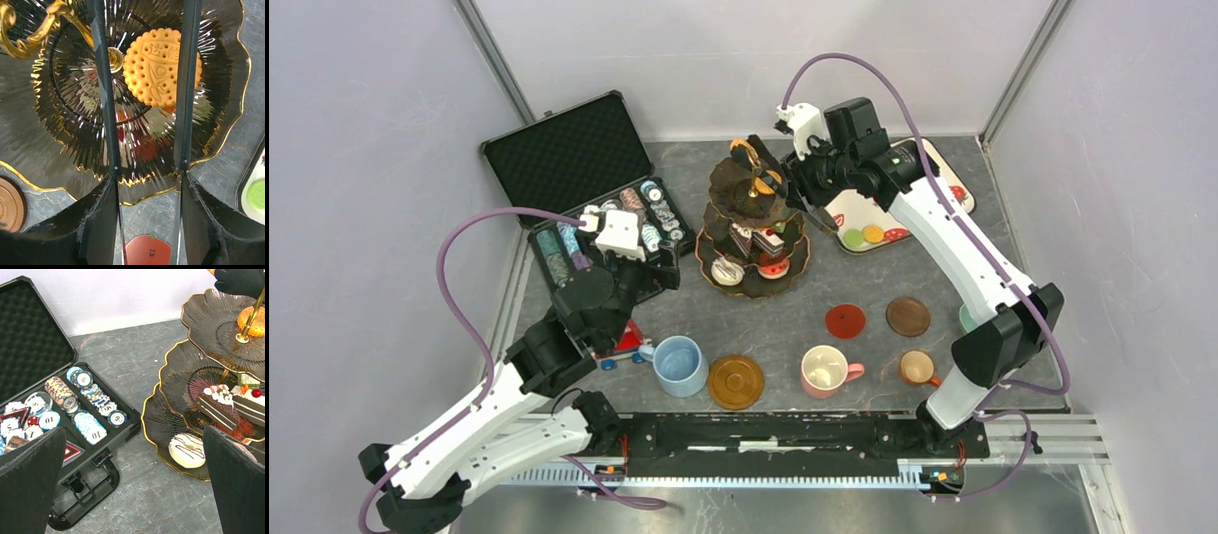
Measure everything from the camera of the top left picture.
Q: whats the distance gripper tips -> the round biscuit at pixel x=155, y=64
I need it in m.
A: Roughly 0.068 m.
